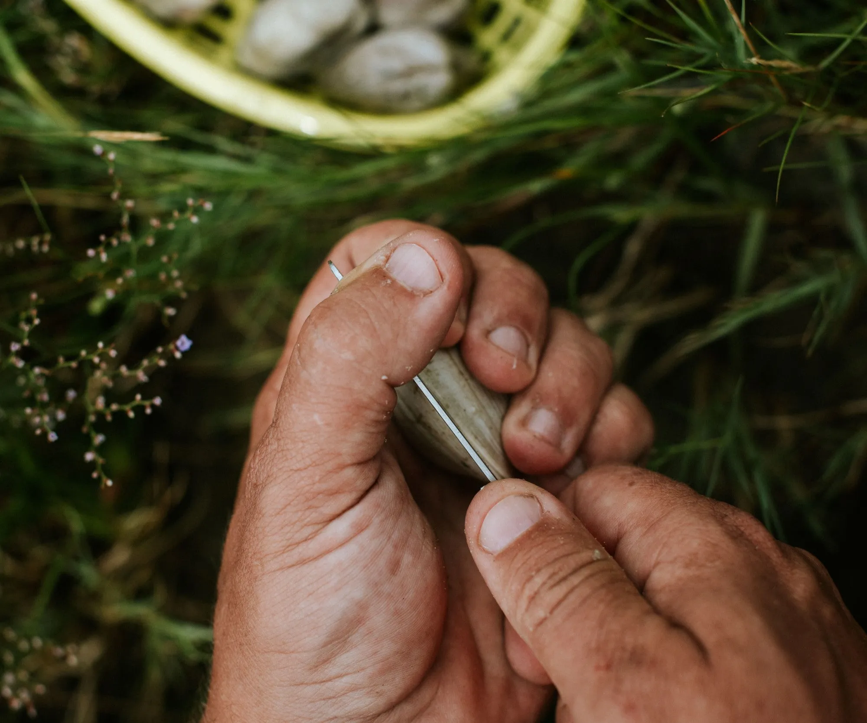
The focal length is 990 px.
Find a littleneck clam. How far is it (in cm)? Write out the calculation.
Location: (394, 71)
Endpoints: (320, 83), (455, 62)
Size in the image = √((455 − 320)² + (83 − 62)²) = 137 px
True size ≈ 4.6 cm
Distance = focal length × true size ÷ size in the image = 990 × 4.6 ÷ 137 = 33.2 cm
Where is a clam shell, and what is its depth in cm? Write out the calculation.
Location: (460, 410)
Endpoints: (422, 370), (498, 478)
Size in the image = √((498 − 422)² + (478 − 370)²) = 132 px
True size ≈ 3.0 cm
Distance = focal length × true size ÷ size in the image = 990 × 3.0 ÷ 132 = 22.5 cm
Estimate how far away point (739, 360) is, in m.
0.335
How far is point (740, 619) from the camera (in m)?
0.175
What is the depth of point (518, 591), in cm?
19.2
